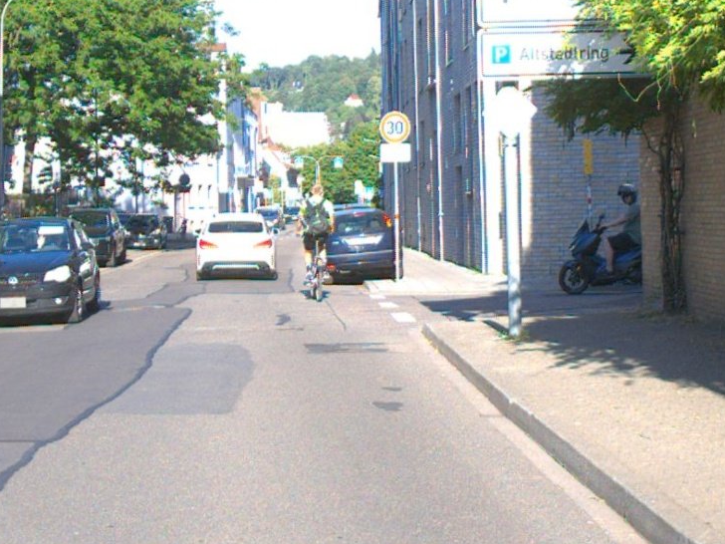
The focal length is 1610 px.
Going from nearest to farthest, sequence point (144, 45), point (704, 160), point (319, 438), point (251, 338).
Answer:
point (319, 438)
point (704, 160)
point (251, 338)
point (144, 45)

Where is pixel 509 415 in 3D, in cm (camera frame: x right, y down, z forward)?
(114, 106, 1262)

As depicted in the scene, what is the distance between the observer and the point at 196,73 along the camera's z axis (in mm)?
62149

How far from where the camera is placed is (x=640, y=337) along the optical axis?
16365 mm

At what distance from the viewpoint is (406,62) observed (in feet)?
179

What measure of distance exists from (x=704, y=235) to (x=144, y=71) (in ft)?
131

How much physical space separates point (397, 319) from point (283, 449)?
11121 mm

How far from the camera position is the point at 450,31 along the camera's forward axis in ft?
132

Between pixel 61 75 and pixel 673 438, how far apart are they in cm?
5232

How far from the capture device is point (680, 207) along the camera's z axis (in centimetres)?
1866

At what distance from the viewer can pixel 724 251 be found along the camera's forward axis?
674 inches

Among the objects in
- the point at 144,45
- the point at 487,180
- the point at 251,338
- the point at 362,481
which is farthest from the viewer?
the point at 144,45

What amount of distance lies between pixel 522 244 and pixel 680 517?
22.9 meters

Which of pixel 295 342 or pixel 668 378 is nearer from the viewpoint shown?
pixel 668 378

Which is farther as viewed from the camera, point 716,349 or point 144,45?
point 144,45

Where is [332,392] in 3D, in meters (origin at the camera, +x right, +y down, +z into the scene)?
(-0.28, 1.00, 14.20)

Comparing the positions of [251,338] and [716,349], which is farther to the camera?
[251,338]

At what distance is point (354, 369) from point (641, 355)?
2.91 m

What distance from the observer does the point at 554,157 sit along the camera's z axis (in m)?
30.1

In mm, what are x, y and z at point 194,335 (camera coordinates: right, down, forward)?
(-2105, 754, 20144)

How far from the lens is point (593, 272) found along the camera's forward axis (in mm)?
26802

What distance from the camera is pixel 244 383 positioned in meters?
15.0

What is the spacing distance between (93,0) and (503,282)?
96.0 ft
